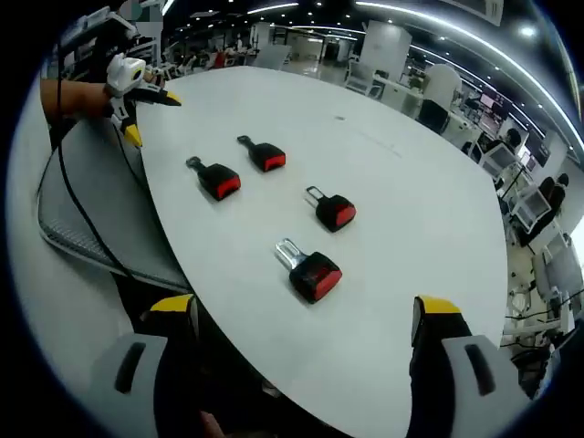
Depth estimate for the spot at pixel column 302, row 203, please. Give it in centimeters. Around 33.6cm.
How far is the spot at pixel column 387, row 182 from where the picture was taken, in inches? About 17.0in from the camera.
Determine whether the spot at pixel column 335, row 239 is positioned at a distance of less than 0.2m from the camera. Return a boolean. False
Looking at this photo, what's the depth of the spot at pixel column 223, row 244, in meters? 0.260m from the camera.
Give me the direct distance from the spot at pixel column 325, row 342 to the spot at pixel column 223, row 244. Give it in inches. They're about 7.4in apart.
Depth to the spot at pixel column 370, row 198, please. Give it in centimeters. The depth is 37.7cm.
